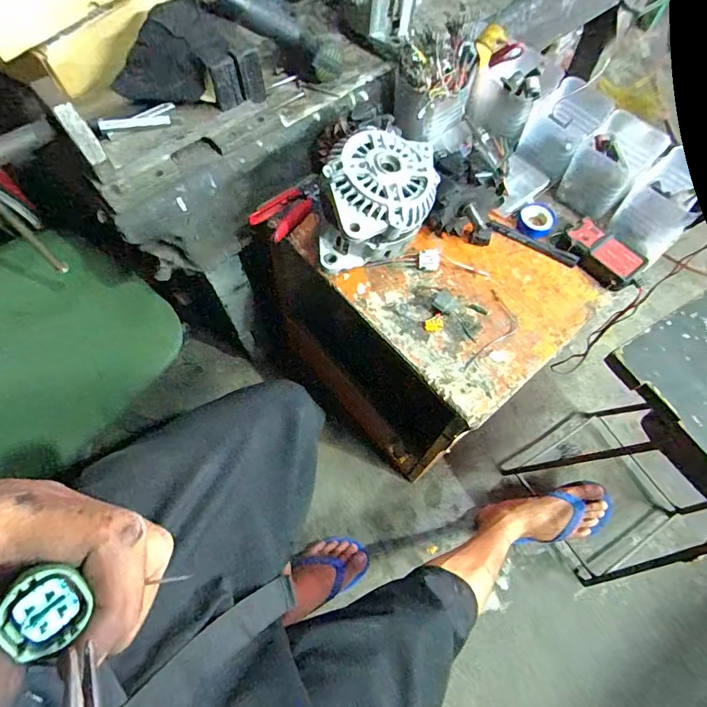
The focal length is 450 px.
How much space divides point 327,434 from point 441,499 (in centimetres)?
28.8

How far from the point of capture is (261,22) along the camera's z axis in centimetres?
59.0

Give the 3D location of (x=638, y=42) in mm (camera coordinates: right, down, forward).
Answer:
(1115, -1218, 1758)

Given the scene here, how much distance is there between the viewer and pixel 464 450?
1009 millimetres

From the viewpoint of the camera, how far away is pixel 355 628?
467 millimetres

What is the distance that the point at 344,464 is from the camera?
3.297 ft

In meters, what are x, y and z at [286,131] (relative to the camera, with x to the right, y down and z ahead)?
(-0.095, -0.318, 0.643)

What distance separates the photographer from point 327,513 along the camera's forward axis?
954mm

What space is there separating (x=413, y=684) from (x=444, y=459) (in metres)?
0.611

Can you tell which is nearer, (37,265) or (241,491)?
(241,491)

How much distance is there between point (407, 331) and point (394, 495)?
0.516 metres

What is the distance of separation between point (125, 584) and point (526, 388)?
1.049 metres

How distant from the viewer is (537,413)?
1068 mm

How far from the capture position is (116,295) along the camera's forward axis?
0.790m

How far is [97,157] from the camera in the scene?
52.9 centimetres

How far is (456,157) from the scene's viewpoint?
57.8 cm

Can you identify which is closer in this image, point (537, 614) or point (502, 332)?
point (502, 332)

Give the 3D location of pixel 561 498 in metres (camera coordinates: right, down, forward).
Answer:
(0.410, 0.285, 0.885)

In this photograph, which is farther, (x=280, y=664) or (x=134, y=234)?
(x=134, y=234)

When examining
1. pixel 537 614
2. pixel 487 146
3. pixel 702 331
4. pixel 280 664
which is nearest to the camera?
pixel 280 664

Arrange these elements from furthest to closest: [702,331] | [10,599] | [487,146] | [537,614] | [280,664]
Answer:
1. [537,614]
2. [487,146]
3. [702,331]
4. [280,664]
5. [10,599]

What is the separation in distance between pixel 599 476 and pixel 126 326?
103.1 centimetres

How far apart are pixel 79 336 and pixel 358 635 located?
66.3 centimetres
